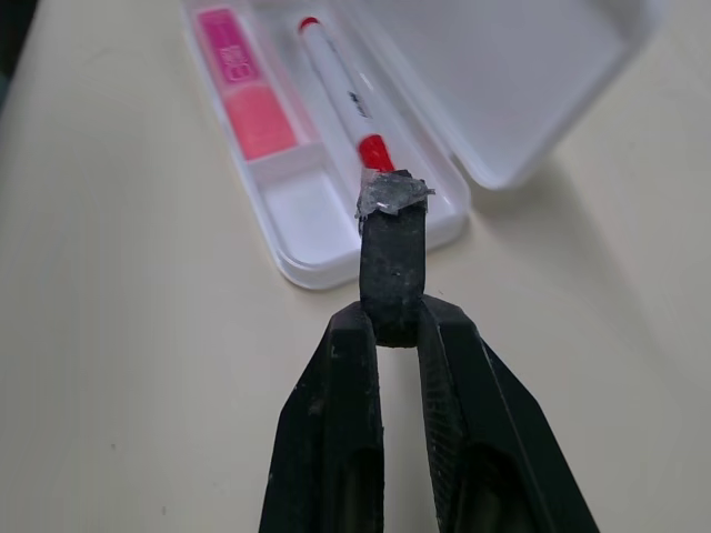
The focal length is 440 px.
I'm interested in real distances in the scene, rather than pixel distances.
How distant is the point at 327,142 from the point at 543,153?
0.101 m

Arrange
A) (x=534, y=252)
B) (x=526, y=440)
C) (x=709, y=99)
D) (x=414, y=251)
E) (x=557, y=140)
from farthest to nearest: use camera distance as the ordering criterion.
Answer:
1. (x=709, y=99)
2. (x=534, y=252)
3. (x=557, y=140)
4. (x=414, y=251)
5. (x=526, y=440)

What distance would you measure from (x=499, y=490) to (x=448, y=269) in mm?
132

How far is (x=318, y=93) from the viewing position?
230 mm

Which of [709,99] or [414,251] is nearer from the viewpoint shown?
[414,251]

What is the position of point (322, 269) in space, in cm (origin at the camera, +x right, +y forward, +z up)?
(-1.1, 17.6, -0.1)

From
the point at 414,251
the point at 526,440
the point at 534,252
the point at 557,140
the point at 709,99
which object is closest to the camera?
the point at 526,440

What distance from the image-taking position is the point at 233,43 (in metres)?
0.230

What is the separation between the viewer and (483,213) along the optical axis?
0.200 meters

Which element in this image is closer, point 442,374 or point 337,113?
point 442,374

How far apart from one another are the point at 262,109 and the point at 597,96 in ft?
0.462

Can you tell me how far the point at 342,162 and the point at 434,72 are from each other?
0.060 meters

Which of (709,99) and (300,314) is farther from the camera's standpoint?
(709,99)

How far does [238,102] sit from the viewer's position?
20.8 centimetres

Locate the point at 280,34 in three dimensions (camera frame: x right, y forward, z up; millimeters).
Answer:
(-40, 251, 134)

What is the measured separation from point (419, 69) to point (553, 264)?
113mm

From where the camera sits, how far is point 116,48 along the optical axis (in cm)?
24.8

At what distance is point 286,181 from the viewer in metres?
0.203

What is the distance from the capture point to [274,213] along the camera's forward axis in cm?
19.5

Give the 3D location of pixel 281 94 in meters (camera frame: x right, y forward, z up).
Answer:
(-0.035, 0.227, 0.089)

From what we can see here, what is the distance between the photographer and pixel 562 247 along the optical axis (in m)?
0.195

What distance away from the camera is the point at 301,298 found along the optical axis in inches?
6.98

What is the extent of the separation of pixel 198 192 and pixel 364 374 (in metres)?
0.158
